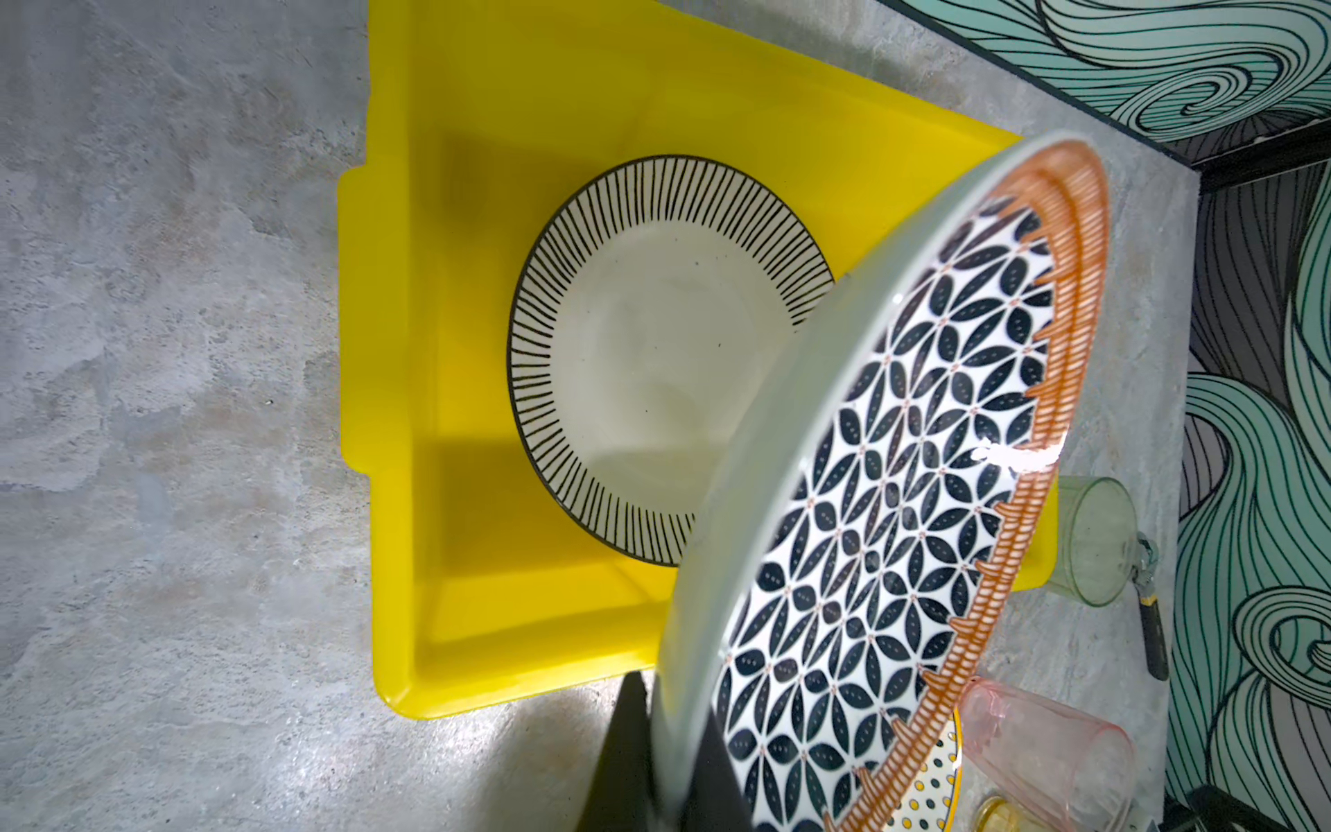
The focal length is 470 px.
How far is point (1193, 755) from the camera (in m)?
0.568
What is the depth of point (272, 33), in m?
0.212
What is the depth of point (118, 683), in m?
0.197
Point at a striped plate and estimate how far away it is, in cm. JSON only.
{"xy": [649, 361], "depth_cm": 26.9}
